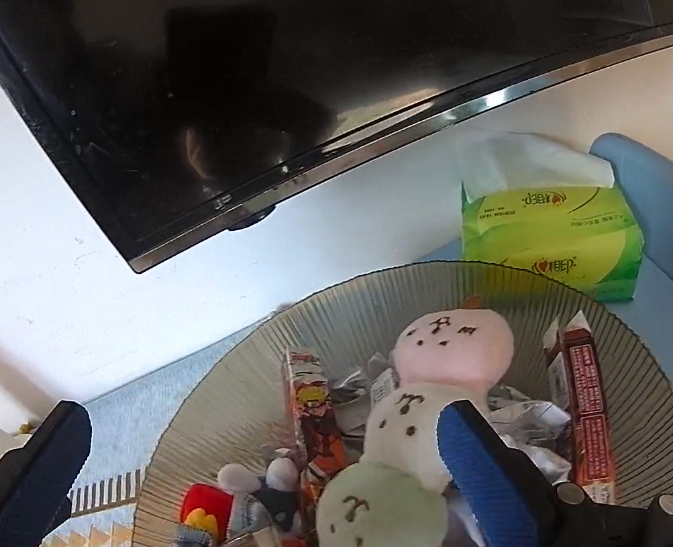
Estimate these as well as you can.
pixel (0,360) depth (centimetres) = 29.4
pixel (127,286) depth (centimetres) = 30.2
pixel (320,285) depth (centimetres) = 35.8
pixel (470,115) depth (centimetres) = 19.7
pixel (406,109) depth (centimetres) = 18.7
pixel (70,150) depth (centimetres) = 14.9
